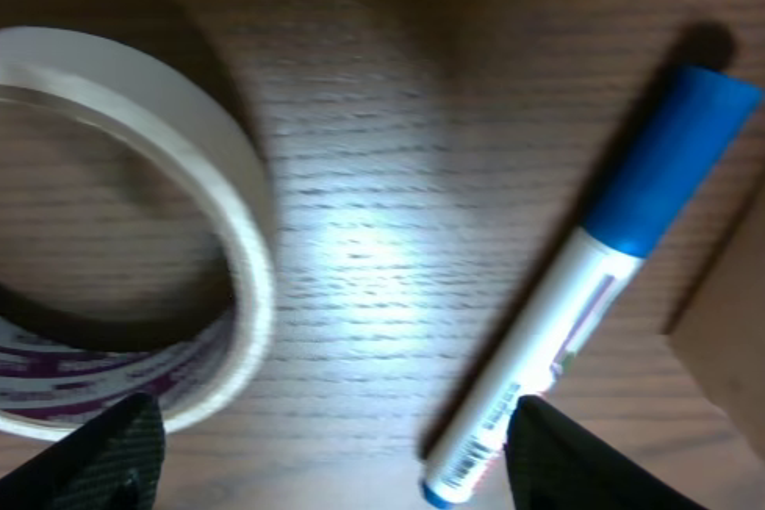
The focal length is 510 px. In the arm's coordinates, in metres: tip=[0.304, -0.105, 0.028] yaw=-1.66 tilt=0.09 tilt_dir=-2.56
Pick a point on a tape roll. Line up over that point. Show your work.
Tape roll: pixel (22, 384)
Spot straight below the gripper: (318, 293)
Error right in the picture ≈ -0.072 m
Error up in the picture ≈ -0.014 m
Picture right, in the arm's axes = (cos(yaw), sin(yaw)) = (cos(-1.66), sin(-1.66)) = (-0.089, -0.996)
Picture up, in the arm's axes = (-sin(yaw), cos(yaw)) = (0.996, -0.089)
Move = error right × picture right + error up × picture up = -0.072 × (-0.089, -0.996) + (-0.014) × (0.996, -0.089) = (-0.008, 0.073) m
Goal = tip + move = (0.304, -0.105) + (-0.008, 0.073) = (0.296, -0.032) m
Length of the move = √((-0.008)² + 0.073²) = 0.073 m
Lined up before moving (within 0.02 m)? 0.073 ≥ 0.02, so no
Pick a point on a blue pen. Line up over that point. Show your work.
Blue pen: pixel (711, 100)
Spot straight below the gripper: (318, 293)
Error right in the picture ≈ 0.074 m
Error up in the picture ≈ 0.053 m
Picture right, in the arm's axes = (cos(yaw), sin(yaw)) = (cos(-1.66), sin(-1.66)) = (-0.089, -0.996)
Picture up, in the arm's axes = (-sin(yaw), cos(yaw)) = (0.996, -0.089)
Move = error right × picture right + error up × picture up = 0.074 × (-0.089, -0.996) + 0.053 × (0.996, -0.089) = (0.046, -0.078) m
Goal = tip + move = (0.304, -0.105) + (0.046, -0.078) = (0.350, -0.183) m
Length of the move = √(0.046² + (-0.078)²) = 0.091 m
Lined up before moving (within 0.02 m)? 0.091 ≥ 0.02, so no
